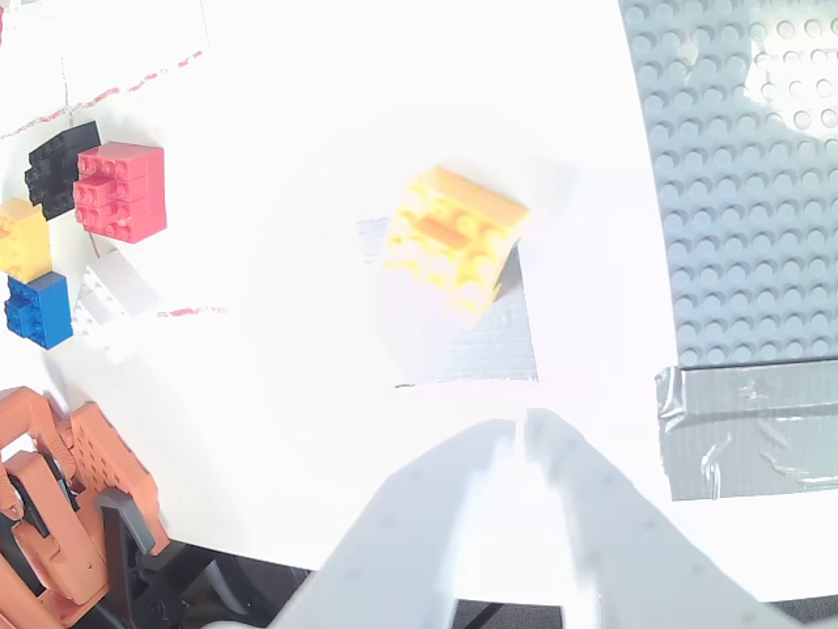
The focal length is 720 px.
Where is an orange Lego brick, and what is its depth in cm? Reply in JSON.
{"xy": [452, 232], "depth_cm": 19.4}
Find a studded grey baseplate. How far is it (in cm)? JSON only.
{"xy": [737, 75], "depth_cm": 16.8}
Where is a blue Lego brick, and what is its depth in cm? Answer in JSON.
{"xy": [39, 304], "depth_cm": 28.8}
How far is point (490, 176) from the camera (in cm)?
20.7
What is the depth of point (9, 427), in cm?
29.2
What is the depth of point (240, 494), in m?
0.306
